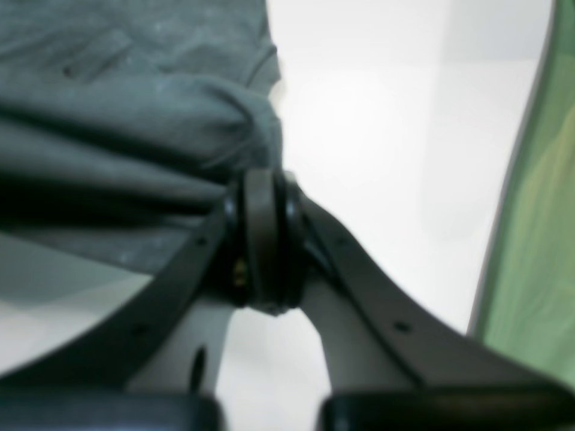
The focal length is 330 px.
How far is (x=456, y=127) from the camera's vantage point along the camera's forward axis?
297mm

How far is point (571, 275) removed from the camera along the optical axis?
13.34 inches

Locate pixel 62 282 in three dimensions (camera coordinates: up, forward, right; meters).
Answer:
(-0.044, 0.209, -0.148)

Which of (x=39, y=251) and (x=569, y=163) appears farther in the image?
(x=569, y=163)

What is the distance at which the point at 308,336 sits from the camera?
26.1 cm

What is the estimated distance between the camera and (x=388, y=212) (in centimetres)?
27.8

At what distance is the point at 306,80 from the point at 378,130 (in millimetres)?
73

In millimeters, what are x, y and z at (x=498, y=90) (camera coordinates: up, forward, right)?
(117, 311, 196)

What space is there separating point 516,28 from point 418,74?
0.123 m

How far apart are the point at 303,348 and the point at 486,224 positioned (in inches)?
7.91

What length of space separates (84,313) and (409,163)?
0.891 feet

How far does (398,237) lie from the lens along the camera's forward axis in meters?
0.281

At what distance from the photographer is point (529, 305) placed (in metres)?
0.323

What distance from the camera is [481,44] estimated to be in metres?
0.305

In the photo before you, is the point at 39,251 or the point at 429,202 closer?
the point at 39,251

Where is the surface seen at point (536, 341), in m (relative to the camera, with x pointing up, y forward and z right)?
(-0.123, 0.326, 0.243)

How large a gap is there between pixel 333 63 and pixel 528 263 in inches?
10.35

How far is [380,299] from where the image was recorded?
0.216ft

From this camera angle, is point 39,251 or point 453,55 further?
point 453,55

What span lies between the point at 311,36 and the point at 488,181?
20.5 cm

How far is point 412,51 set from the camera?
0.284 meters
